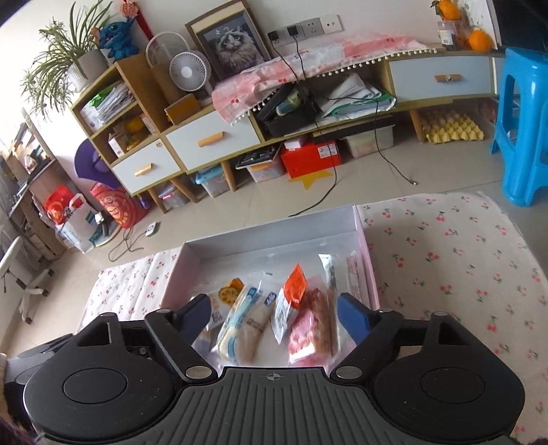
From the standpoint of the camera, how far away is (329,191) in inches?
36.45

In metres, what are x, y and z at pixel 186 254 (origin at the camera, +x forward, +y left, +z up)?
(0.366, 0.131, -0.028)

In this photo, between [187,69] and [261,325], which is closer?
[261,325]

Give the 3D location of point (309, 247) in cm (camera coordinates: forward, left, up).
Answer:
(33.6, -4.6, -1.5)

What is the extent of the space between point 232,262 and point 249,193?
79.7cm

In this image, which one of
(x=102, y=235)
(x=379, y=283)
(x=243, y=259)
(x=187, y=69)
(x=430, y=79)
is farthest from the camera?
(x=102, y=235)

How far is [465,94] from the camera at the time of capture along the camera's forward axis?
2.220 feet

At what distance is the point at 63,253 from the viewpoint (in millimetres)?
1805

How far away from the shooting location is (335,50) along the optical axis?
28.42 inches

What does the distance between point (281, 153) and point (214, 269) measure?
782 millimetres

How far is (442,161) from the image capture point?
799 millimetres

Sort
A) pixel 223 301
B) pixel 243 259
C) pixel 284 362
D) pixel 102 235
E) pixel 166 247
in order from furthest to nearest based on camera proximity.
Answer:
pixel 102 235 → pixel 166 247 → pixel 243 259 → pixel 223 301 → pixel 284 362

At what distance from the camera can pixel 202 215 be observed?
3.832 ft

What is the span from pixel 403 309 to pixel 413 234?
0.104m

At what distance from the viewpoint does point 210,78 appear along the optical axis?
954 millimetres

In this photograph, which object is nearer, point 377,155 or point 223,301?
point 223,301

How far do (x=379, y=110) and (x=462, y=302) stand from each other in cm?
78.4

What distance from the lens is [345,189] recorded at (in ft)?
2.959

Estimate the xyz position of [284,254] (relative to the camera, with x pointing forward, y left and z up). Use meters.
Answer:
(0.345, -0.012, -0.024)

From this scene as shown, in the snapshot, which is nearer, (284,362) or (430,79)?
(284,362)

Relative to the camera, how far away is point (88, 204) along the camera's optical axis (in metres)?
1.449

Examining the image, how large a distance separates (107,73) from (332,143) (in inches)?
39.16

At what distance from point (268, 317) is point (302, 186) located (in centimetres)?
80.3
